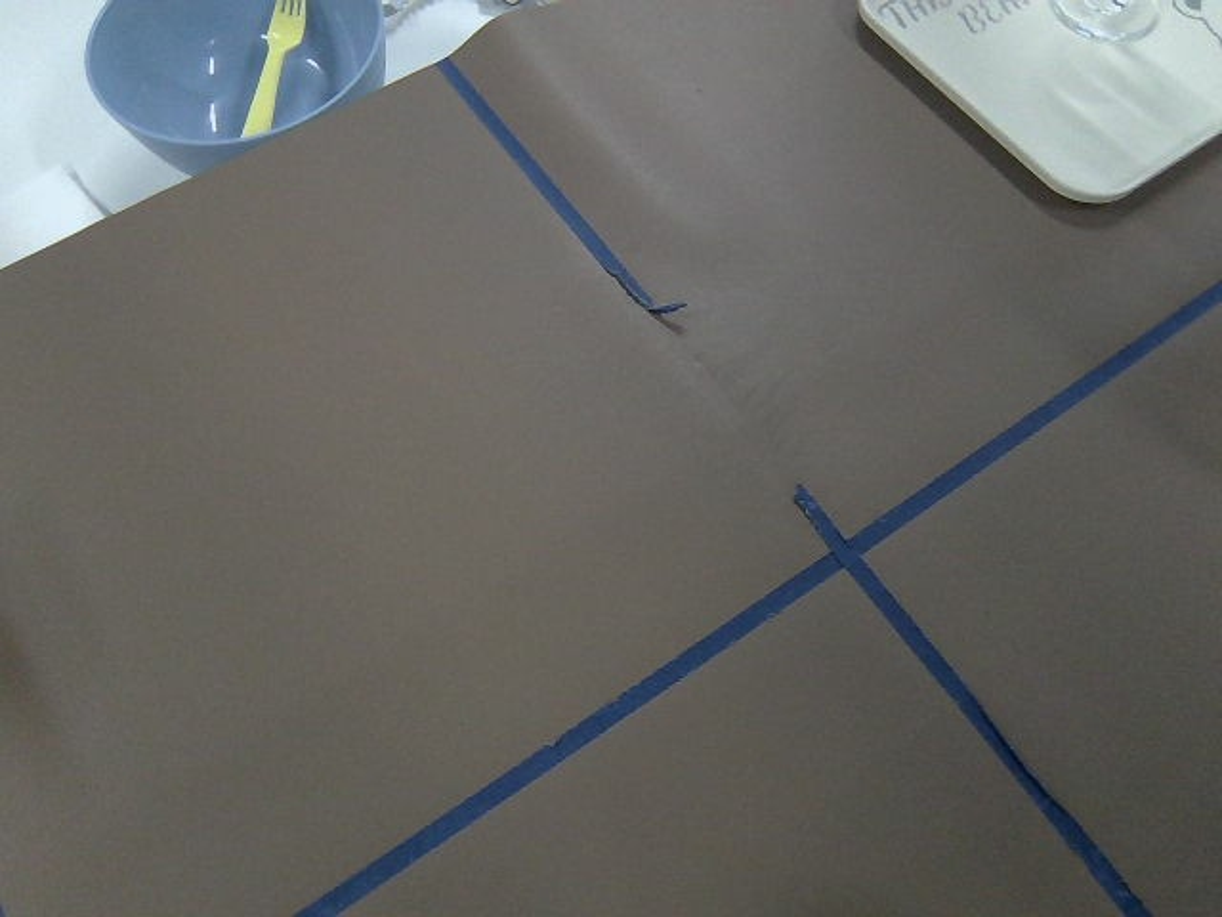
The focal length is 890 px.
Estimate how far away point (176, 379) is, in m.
0.47
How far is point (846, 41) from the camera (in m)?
0.57
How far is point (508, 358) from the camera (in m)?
0.48
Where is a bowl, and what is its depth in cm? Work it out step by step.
Pixel: (172, 65)
Endpoints: (92, 86), (379, 86)
Apparent size = 379 − 92 = 287 px
True size ≈ 18.4 cm
Depth = focal length × true size ÷ apparent size = 890 × 18.4 ÷ 287 = 57.1 cm
